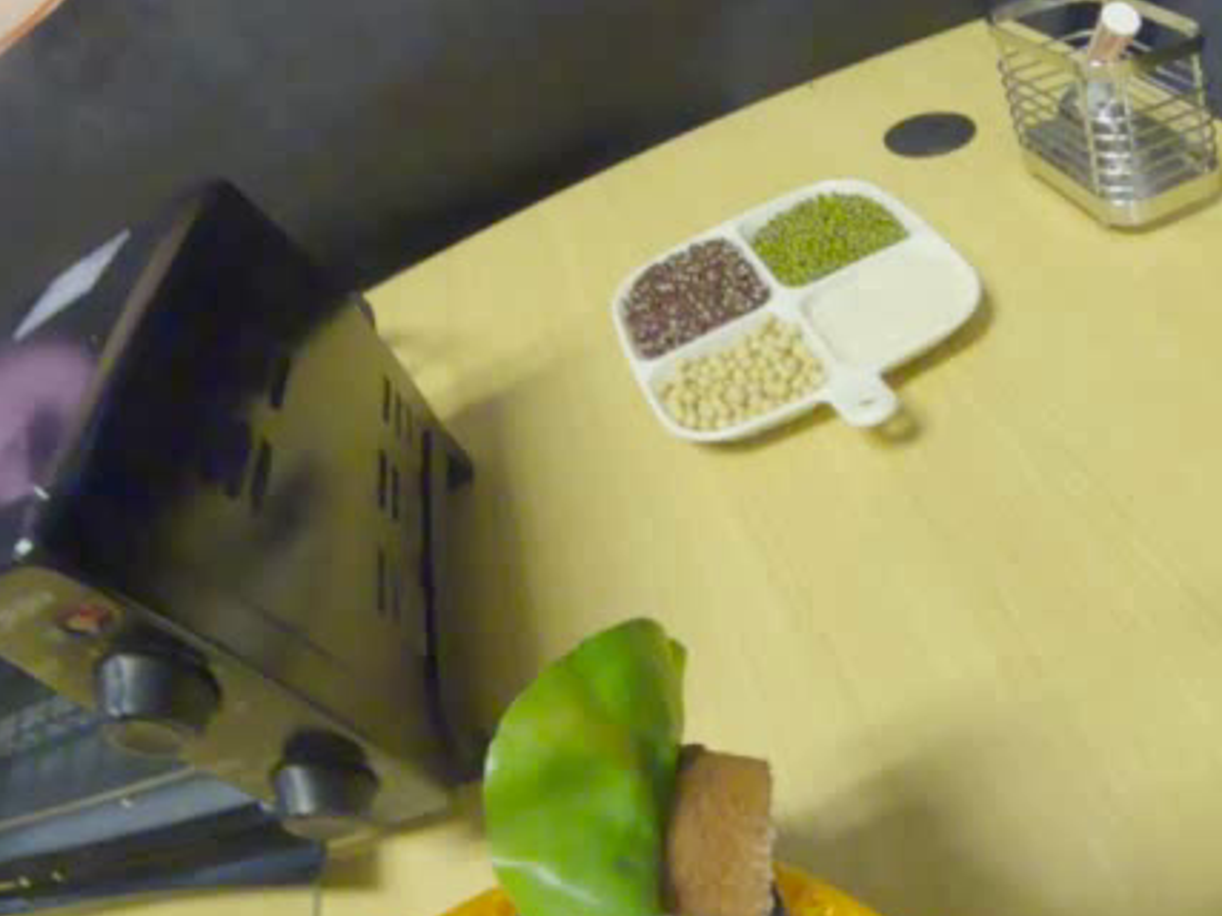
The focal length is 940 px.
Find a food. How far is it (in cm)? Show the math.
Location: (751, 376)
Opposite edges: (671, 414), (808, 348)
Span in pixels = sqrt((808 - 671)**2 + (414 - 348)**2) = 152 px
True span ~ 6.8 cm
Distance = focal length * true span / span in pixels = 940 * 6.8 / 152 = 42.1 cm
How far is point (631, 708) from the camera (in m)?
0.135
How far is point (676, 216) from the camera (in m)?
0.521
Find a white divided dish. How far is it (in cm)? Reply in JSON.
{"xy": [877, 310], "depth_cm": 39.1}
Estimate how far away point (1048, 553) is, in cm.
30.1
